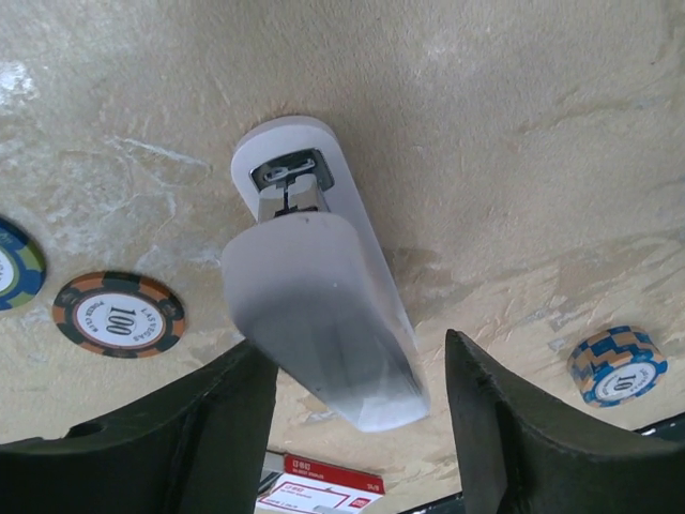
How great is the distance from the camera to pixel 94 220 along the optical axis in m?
0.138

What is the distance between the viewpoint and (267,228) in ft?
0.295

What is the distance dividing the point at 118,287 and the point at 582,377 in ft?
0.622

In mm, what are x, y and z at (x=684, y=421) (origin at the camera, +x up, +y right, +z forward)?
(-101, 210, 260)

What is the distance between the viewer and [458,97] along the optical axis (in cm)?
12.2

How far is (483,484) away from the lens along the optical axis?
8.8 cm

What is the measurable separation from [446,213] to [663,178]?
0.075 m

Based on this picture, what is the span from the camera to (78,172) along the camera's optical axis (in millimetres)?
128

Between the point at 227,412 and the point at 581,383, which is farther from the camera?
the point at 581,383

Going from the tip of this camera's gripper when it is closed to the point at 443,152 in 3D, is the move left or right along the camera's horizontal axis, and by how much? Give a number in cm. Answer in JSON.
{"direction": "right", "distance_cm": 2.3}

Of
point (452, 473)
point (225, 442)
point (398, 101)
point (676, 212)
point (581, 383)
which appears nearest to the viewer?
point (225, 442)

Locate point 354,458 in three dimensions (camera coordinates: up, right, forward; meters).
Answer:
(-0.110, 0.007, 0.249)

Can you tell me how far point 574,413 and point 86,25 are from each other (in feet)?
0.420

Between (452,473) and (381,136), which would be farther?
(452,473)

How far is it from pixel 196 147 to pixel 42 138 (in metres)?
0.036

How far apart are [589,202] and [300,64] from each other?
104 mm

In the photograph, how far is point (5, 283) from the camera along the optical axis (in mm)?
147

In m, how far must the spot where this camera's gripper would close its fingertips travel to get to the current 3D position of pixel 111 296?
0.081

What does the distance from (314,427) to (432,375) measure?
0.064 m

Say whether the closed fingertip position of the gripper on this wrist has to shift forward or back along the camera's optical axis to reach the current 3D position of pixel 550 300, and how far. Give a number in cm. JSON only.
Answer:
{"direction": "forward", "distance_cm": 3.1}

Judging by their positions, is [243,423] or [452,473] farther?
[452,473]

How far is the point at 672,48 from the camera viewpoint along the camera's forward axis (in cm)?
11.7

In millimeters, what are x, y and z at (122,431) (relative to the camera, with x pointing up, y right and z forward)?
(-26, -33, 71)

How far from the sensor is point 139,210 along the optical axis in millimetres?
137

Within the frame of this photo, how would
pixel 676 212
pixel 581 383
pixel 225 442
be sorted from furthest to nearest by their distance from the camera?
1. pixel 581 383
2. pixel 676 212
3. pixel 225 442

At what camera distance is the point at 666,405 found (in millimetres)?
250

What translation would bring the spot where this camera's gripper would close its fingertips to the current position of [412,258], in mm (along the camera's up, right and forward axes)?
(25, 18, 10)
